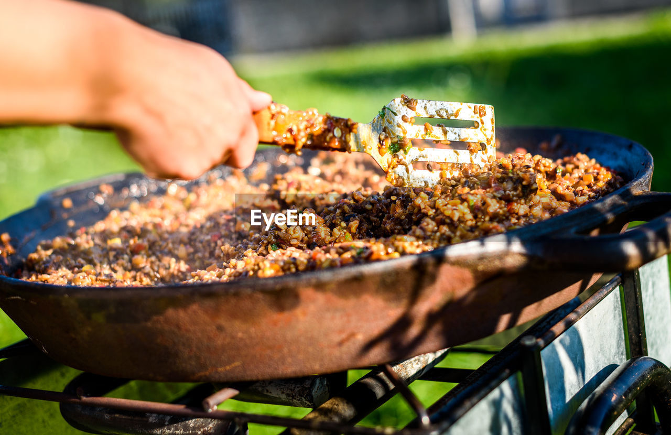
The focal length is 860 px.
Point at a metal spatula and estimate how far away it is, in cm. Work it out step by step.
Pixel: (389, 136)
Opposite edges: (258, 128), (494, 143)
Size in pixels = sqrt((494 - 258)^2 + (143 - 128)^2) = 236 px
Real size: about 19.0 cm
Depth = focal length * real size / size in pixels = 860 * 19.0 / 236 = 69.2 cm
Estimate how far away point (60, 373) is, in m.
0.813
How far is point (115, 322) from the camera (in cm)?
58.4
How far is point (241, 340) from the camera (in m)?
0.576
